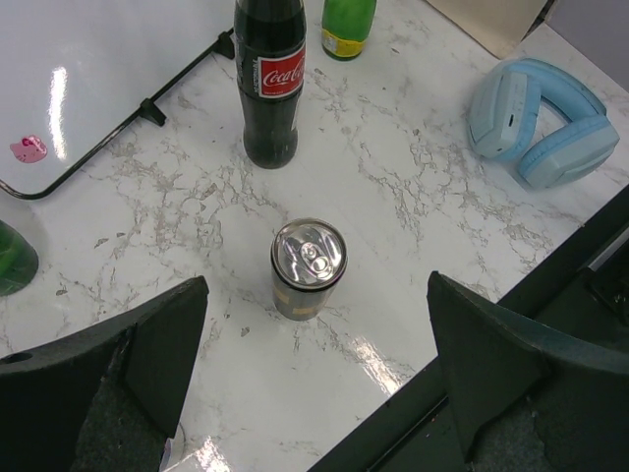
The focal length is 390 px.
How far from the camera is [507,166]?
514mm

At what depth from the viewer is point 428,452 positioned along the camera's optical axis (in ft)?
1.200

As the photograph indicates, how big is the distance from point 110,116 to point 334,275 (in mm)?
336

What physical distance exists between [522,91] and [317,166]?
0.255 metres

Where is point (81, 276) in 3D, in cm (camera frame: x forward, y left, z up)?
(39.4, 24.7, -4.0)

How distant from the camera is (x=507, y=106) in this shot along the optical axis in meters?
0.442

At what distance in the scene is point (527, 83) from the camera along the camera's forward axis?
1.470 feet

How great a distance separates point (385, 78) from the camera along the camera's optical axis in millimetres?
551

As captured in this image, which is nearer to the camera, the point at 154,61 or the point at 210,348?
the point at 210,348

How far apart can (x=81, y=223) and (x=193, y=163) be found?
5.45 inches

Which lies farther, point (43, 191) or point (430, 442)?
point (43, 191)

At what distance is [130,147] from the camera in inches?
18.10

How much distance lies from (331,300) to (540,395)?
0.347m

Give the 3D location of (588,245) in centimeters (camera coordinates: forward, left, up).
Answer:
(48.6, -34.2, -1.0)

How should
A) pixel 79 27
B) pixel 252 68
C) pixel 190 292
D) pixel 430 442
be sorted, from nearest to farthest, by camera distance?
pixel 190 292 < pixel 252 68 < pixel 430 442 < pixel 79 27

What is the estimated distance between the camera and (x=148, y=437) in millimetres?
99

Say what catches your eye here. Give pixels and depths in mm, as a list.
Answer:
- can (310, 268): 274 mm

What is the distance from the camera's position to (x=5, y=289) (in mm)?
362
